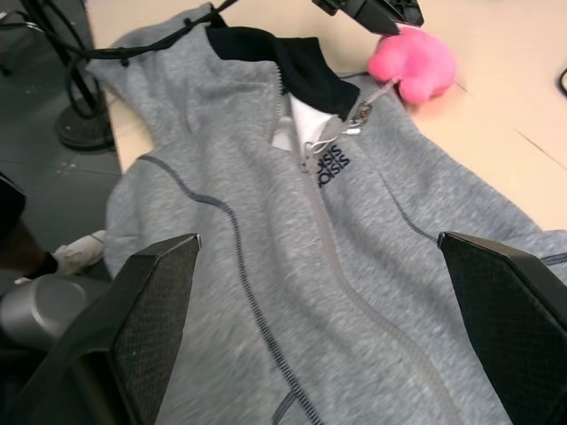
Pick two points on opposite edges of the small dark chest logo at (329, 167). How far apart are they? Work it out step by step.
Actual span ≈ 2.1 cm
Edge pixels: (320, 157), (336, 174)
Span in the image = √((336 - 320)² + (174 - 157)²) = 23 px
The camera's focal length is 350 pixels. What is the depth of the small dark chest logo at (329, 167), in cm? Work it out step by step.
Depth = focal length · actual span / span in the image = 350 · 2.1 / 23 = 32.0 cm
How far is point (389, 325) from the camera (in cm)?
21.9
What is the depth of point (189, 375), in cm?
19.4
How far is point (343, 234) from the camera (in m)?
0.27
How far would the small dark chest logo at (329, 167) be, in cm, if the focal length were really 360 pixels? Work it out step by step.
Depth = focal length · actual span / span in the image = 360 · 2.1 / 23 = 32.9 cm
